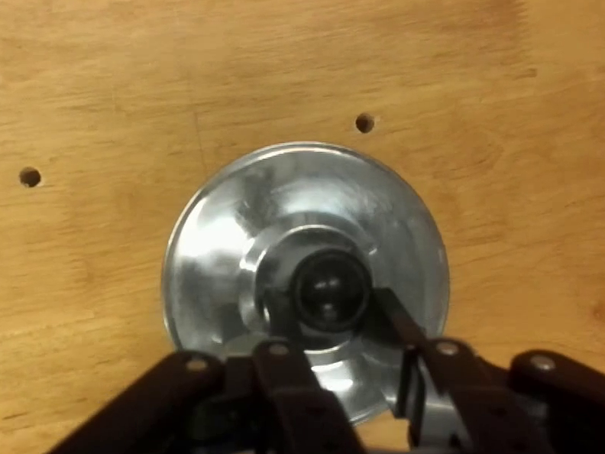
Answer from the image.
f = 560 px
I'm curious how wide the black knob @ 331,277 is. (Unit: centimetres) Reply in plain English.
The width of the black knob @ 331,277 is 2.4 centimetres.
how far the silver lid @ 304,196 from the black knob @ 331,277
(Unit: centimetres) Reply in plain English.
The real-world distance between the silver lid @ 304,196 and the black knob @ 331,277 is approximately 3.2 centimetres.
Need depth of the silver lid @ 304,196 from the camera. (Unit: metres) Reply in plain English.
The silver lid @ 304,196 appears at a camera distance of 0.187 metres.
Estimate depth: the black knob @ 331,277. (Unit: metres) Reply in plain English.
The black knob @ 331,277 lies at roughly 0.171 metres from the camera.
